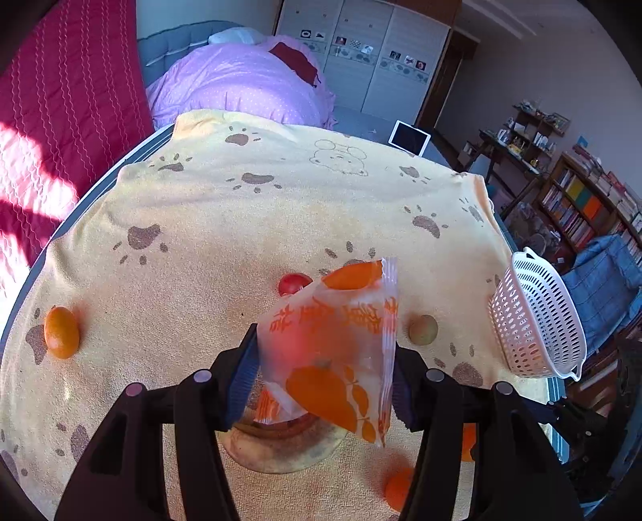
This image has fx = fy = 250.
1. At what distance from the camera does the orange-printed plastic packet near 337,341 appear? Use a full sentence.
Seen from the camera, the orange-printed plastic packet near 337,341 lies at a depth of 0.08 m.
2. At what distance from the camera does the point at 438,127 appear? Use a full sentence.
Seen from the camera, the point at 438,127 lies at a depth of 4.31 m.
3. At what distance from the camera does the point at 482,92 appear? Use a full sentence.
Seen from the camera, the point at 482,92 lies at a depth of 2.67 m.
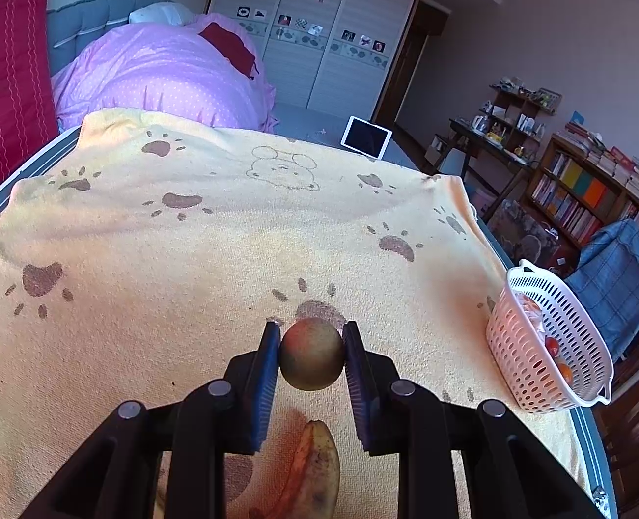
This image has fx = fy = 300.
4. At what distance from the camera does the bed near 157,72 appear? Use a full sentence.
Seen from the camera, the bed near 157,72 lies at a depth of 0.77 m.
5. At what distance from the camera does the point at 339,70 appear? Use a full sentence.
Seen from the camera, the point at 339,70 lies at a depth of 3.17 m.
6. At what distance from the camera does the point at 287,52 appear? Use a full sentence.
Seen from the camera, the point at 287,52 lies at a depth of 2.99 m.
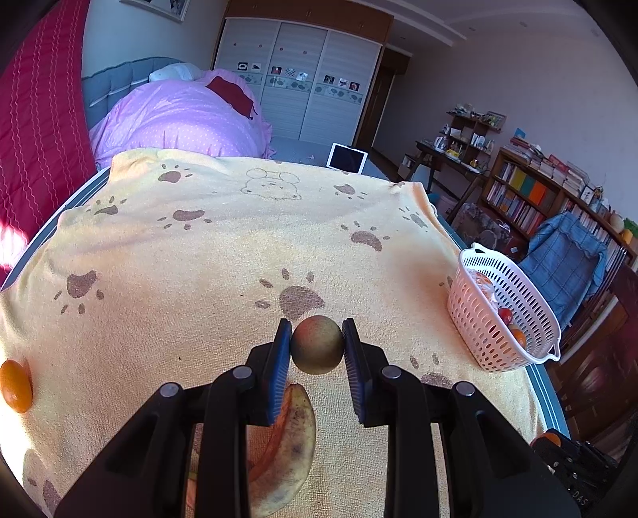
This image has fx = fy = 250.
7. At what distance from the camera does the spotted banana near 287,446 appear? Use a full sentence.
Seen from the camera, the spotted banana near 287,446 lies at a depth of 0.11 m.
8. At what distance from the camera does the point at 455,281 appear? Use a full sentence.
Seen from the camera, the point at 455,281 lies at a depth of 0.25 m.
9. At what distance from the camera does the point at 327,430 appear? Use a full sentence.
Seen from the camera, the point at 327,430 lies at a depth of 0.15 m.
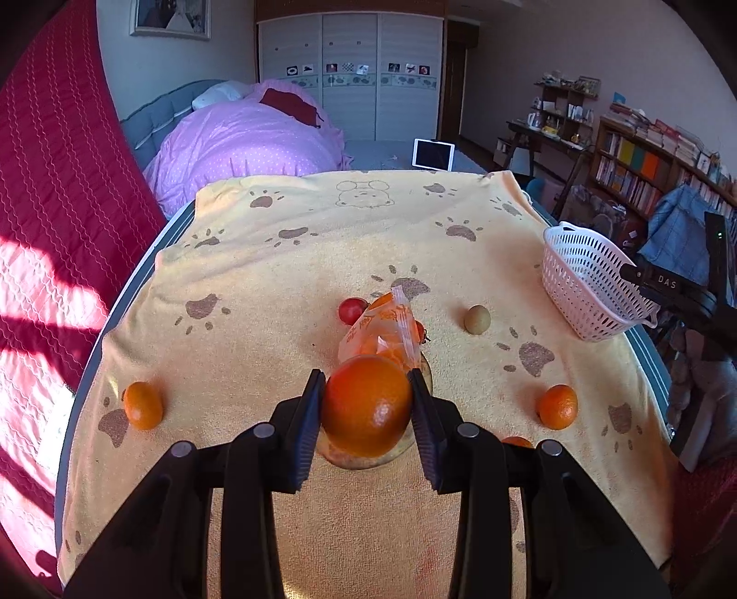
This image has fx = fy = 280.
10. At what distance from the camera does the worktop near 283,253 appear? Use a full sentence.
Seen from the camera, the worktop near 283,253 lies at a depth of 0.34 m.
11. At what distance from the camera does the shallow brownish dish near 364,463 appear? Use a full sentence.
Seen from the camera, the shallow brownish dish near 364,463 lies at a depth of 0.17 m.
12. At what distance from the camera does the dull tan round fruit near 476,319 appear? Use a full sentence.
Seen from the camera, the dull tan round fruit near 476,319 lies at a depth of 0.26 m.
